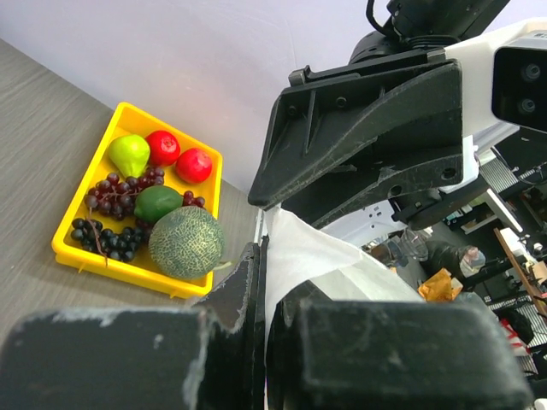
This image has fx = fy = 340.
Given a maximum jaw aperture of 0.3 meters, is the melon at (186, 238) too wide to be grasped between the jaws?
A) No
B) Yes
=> A) No
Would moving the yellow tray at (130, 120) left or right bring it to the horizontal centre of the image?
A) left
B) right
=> B) right
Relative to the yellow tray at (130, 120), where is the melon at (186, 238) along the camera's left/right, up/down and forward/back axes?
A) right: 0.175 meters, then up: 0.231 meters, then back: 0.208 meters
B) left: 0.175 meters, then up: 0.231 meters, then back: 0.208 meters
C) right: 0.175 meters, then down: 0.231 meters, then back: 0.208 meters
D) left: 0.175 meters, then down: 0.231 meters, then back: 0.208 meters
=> C) right: 0.175 meters, then down: 0.231 meters, then back: 0.208 meters
